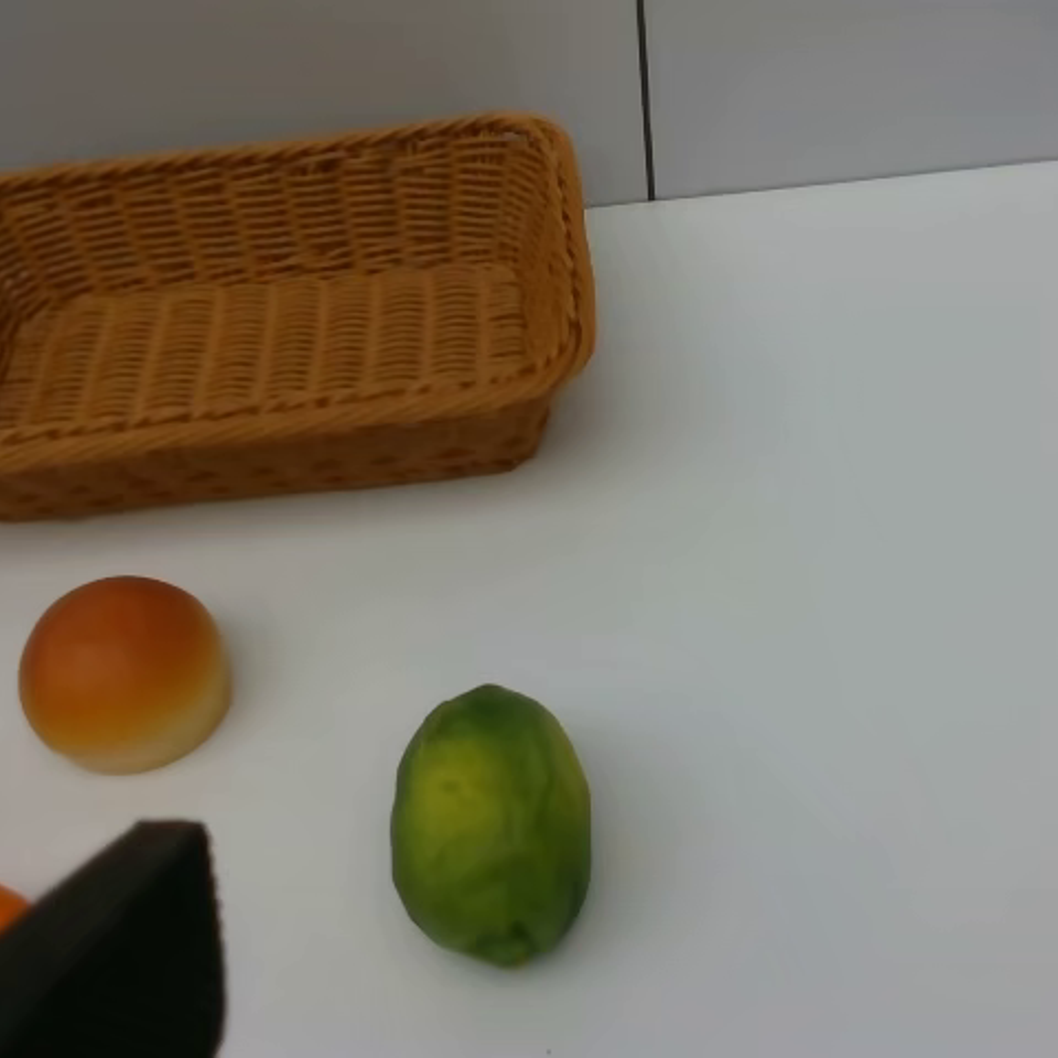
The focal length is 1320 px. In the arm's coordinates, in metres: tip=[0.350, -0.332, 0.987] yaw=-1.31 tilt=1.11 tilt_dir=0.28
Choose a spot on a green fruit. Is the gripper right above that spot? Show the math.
Green fruit: pixel (492, 825)
Going straight down, the gripper lands: below the image
Gap right in the image ≈ -0.047 m
Gap up in the image ≈ 0.127 m
Image right, in the arm's axes = (cos(yaw), sin(yaw)) = (cos(-1.31), sin(-1.31)) = (0.258, -0.966)
Image up, in the arm's axes = (-sin(yaw), cos(yaw)) = (0.966, 0.258)
Move = gap right × image right + gap up × image up = -0.047 × (0.258, -0.966) + 0.127 × (0.966, 0.258) = (0.111, 0.078) m
New position = tip + move = (0.350, -0.332) + (0.111, 0.078) = (0.461, -0.254) m
Length of the move = √(0.111² + 0.078²) = 0.136 m
Lined up (within 0.02 m)? 0.136 ≥ 0.02, so no
